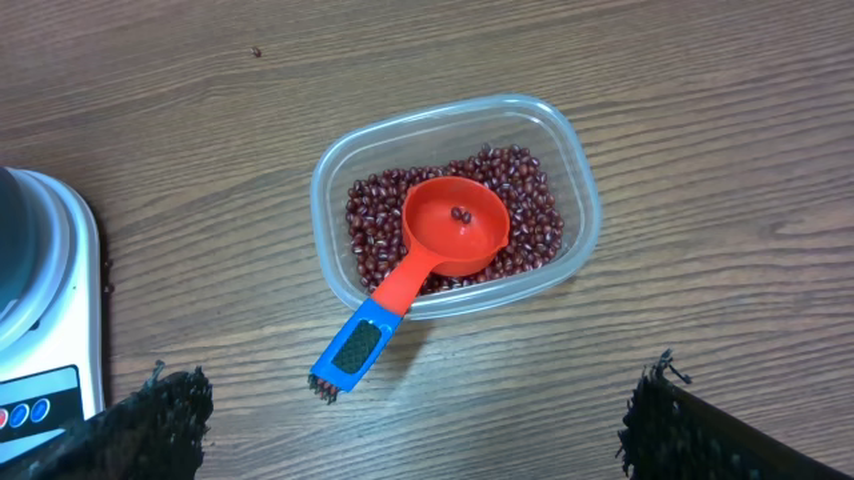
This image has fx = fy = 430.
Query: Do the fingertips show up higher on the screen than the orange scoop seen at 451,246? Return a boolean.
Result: false
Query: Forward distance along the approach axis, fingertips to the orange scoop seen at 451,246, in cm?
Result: 17.8
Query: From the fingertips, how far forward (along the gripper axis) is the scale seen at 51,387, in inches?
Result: 5.8
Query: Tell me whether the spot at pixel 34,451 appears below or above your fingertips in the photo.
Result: below
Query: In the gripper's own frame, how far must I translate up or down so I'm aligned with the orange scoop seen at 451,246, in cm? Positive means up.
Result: -4.8
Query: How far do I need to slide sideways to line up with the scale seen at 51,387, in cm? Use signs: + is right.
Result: -25.0
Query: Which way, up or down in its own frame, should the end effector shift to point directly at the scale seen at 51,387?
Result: down
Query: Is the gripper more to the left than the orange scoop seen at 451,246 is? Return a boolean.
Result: true
